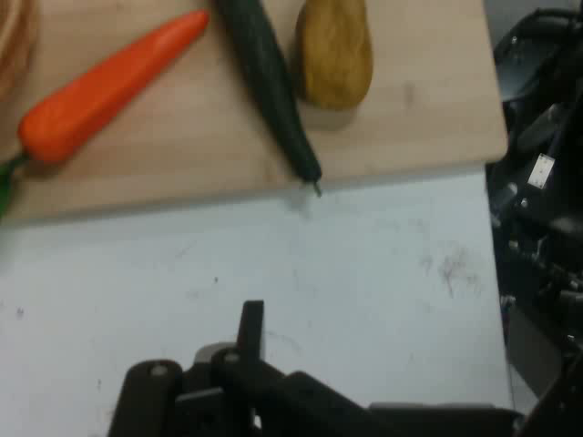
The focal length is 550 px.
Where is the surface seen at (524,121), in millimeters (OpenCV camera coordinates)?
(365, -152, 874)

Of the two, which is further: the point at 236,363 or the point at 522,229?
the point at 522,229

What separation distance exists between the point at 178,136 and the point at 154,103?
34 millimetres

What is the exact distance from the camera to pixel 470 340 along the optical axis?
1.391 feet

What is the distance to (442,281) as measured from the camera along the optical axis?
43.1 centimetres

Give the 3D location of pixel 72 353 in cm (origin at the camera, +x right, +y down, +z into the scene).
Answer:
(-16.8, 10.4, 42.6)

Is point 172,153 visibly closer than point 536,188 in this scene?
Yes

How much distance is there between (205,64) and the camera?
453 millimetres

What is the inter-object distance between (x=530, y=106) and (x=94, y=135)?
69.5 cm

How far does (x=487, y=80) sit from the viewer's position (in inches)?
17.61

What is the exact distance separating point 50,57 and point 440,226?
13.53 inches

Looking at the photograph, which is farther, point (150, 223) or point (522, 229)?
point (522, 229)

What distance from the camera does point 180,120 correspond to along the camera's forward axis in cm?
44.7

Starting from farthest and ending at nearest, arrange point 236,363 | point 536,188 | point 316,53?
point 536,188, point 316,53, point 236,363

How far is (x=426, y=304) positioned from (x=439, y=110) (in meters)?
0.15

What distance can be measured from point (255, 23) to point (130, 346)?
10.39 inches

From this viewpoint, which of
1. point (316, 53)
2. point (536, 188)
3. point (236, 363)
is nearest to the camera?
point (236, 363)

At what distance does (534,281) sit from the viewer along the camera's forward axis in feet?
2.60

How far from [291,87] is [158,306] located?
0.20 metres

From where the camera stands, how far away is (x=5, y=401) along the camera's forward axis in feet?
1.38

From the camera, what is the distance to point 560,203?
0.74 meters

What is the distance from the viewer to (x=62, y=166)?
0.44 meters

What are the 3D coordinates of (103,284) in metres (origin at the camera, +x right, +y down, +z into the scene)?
(-0.148, 0.052, 0.434)
